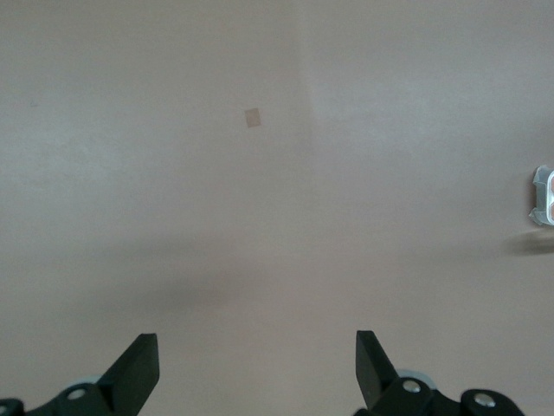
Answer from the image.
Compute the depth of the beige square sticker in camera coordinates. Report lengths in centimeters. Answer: It's roughly 57 centimeters from the lens.
